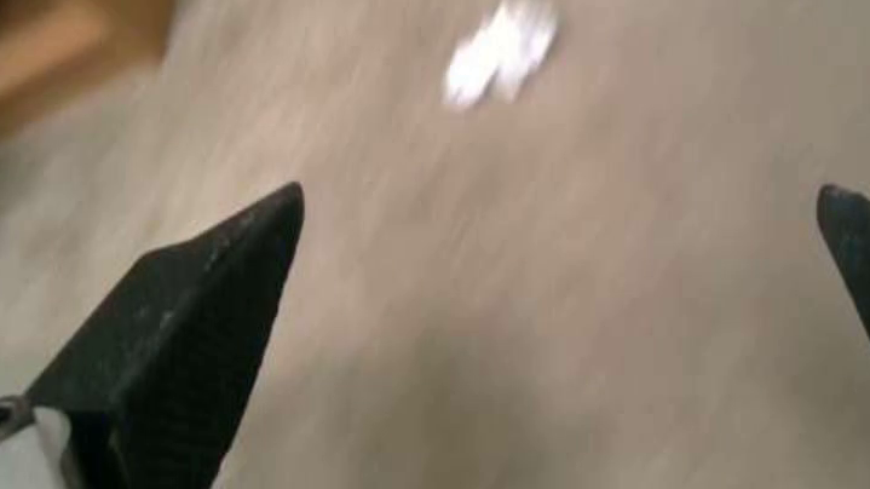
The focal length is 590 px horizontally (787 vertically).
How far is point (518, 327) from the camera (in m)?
0.515
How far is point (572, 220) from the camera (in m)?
0.531
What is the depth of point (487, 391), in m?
0.504
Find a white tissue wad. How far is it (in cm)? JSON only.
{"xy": [501, 49], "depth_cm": 62.0}
